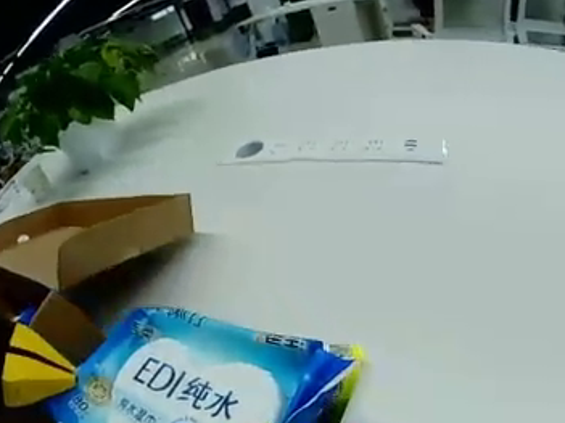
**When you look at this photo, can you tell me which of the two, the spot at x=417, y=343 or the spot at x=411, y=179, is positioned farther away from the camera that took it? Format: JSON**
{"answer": "spot at x=411, y=179"}

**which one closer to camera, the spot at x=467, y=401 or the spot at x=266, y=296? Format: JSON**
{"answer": "spot at x=467, y=401"}

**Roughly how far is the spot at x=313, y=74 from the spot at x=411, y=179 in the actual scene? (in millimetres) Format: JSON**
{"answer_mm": 455}

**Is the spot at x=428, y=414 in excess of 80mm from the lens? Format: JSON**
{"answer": true}

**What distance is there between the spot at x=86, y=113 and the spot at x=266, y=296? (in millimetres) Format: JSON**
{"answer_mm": 562}

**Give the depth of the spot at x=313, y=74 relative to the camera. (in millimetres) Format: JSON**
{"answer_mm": 685}

